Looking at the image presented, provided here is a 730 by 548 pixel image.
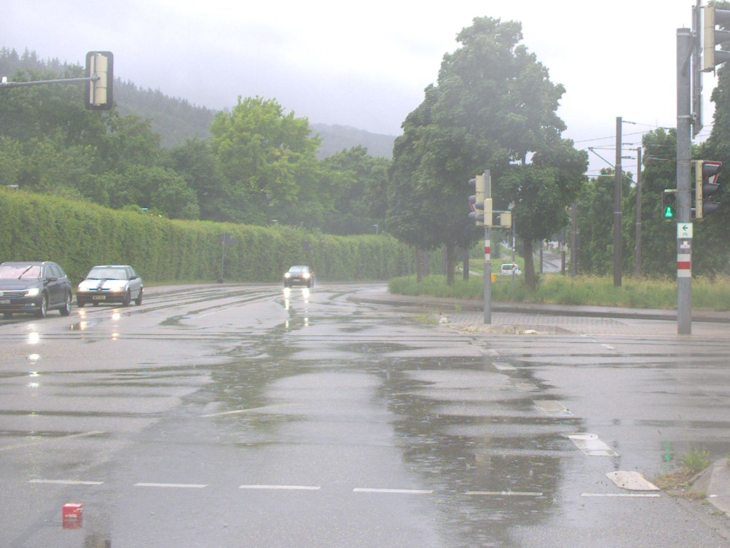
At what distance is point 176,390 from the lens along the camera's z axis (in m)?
17.4

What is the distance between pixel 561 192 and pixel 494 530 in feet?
143

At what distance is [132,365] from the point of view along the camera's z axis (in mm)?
21161

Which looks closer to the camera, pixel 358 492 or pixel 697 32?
pixel 358 492

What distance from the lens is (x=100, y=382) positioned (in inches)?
733

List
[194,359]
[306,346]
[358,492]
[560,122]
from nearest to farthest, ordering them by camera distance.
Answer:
[358,492], [194,359], [306,346], [560,122]

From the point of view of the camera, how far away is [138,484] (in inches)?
404

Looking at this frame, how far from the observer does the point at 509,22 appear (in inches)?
2143

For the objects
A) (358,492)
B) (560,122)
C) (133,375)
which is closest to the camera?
(358,492)

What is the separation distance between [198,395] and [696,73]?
17.6m

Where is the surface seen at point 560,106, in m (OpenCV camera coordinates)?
(6.46, -5.46, 52.55)

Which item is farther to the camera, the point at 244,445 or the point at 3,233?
the point at 3,233

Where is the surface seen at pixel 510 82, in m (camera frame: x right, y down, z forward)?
(4.78, -6.26, 52.55)

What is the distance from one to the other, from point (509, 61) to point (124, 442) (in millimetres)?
41355

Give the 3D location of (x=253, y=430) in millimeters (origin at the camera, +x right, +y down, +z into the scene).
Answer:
(-955, 1339, 13773)

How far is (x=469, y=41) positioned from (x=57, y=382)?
1494 inches

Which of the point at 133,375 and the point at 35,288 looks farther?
the point at 35,288

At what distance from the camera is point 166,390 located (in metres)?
17.3

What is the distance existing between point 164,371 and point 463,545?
40.8ft

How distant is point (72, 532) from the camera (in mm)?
8850

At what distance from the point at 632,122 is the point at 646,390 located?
47.5 meters

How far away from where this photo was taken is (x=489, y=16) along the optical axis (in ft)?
179

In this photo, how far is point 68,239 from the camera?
66997 millimetres
